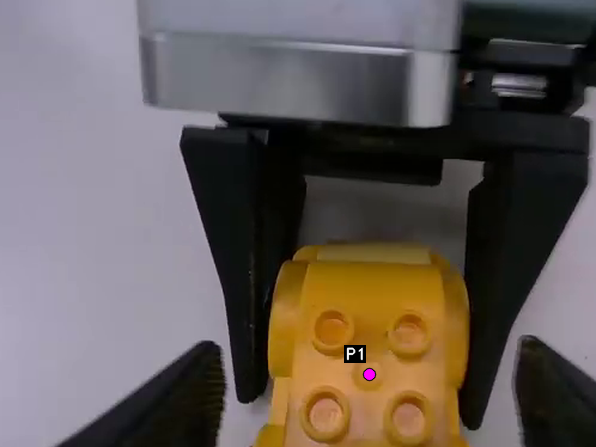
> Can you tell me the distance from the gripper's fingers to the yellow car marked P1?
2 millimeters
